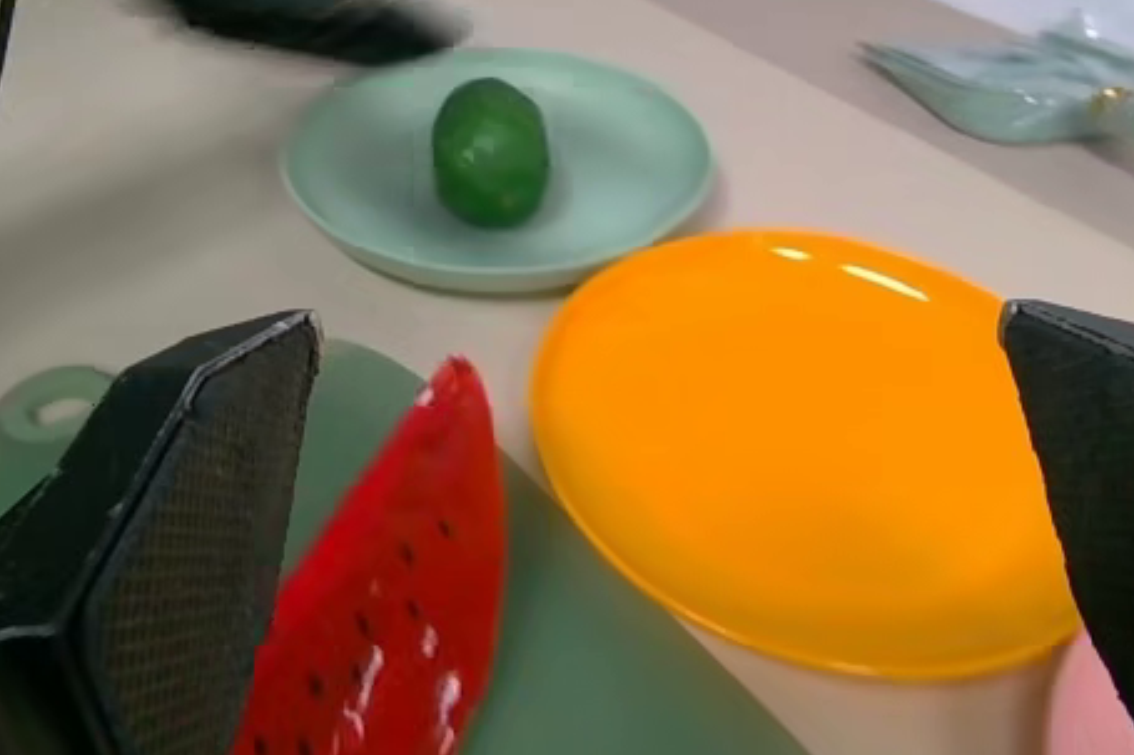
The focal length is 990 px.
**Question:** Width of the bumpy dark-green ball greater than 8.3 centimetres? Return a boolean. Write "None" for anything that's not in the picture.
**Answer:** False

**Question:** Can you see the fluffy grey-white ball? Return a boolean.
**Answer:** False

